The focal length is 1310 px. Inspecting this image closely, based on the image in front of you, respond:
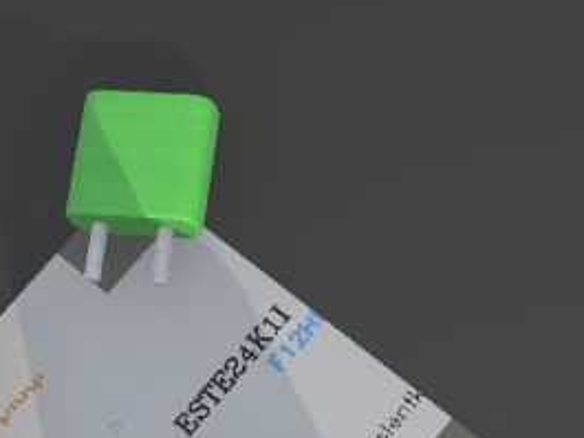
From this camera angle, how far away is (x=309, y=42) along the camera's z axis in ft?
1.281

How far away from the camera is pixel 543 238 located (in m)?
0.359

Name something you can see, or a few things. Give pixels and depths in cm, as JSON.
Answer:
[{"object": "charger", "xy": [142, 170], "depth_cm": 36.4}]

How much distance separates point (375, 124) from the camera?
378 millimetres

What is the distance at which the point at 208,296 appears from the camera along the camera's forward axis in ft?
1.199

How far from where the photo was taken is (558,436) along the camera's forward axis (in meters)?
0.338

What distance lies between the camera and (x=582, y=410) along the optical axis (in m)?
0.340

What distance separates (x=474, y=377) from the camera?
347mm
